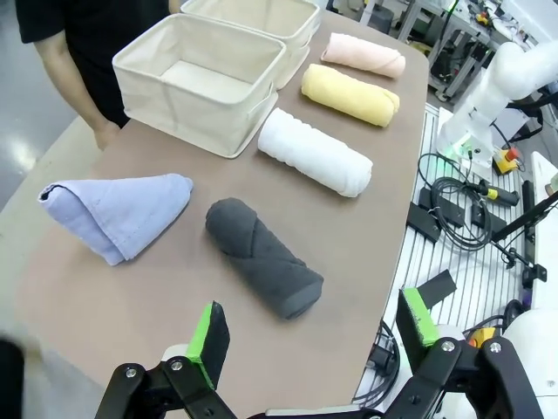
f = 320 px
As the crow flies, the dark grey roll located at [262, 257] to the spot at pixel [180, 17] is 54.7cm.
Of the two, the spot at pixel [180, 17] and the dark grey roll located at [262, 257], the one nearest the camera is the dark grey roll located at [262, 257].
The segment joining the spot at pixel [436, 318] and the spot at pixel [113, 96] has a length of 98.5cm.
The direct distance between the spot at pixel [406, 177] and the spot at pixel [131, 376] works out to 65.5cm.
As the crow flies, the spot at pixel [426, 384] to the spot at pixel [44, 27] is 78.5cm.
